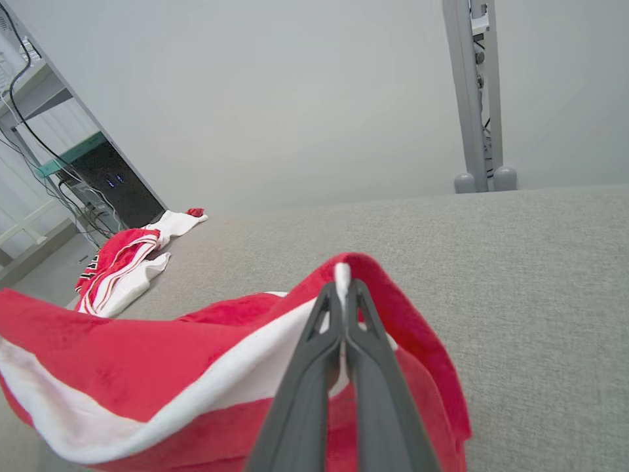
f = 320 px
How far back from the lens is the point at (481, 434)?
161 mm
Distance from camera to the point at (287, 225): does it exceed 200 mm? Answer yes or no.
yes
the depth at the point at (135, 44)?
737 mm
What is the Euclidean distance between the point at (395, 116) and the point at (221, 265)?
409 mm
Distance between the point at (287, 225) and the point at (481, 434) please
339 mm
